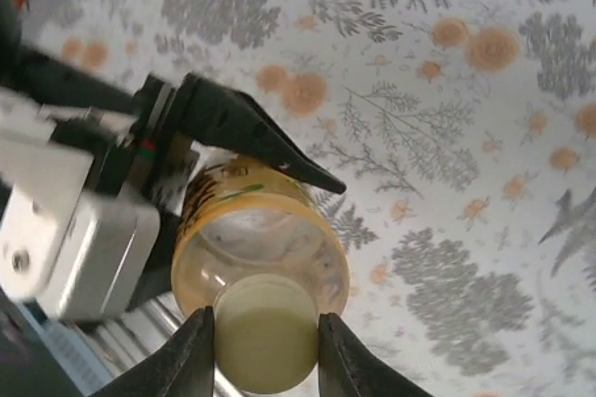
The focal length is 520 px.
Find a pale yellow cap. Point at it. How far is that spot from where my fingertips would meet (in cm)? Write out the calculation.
Where the fingertips would meet: at (267, 319), depth ≈ 14.9 cm
Pale yellow cap: at (265, 334), depth ≈ 14.0 cm
Forward = object depth − fingertip depth = 14.0 − 14.9 = -0.9 cm
Right of the fingertips ≈ -0.1 cm
Down from the fingertips ≈ 0.3 cm
Distance = √(forward² + right² + down²) = √((-0.9)² + (-0.1)² + 0.3²) = 1.0 cm
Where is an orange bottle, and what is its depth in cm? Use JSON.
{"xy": [245, 235], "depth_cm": 18.0}
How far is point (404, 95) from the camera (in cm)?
47.4
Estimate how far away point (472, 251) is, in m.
0.431
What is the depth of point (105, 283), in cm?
15.8
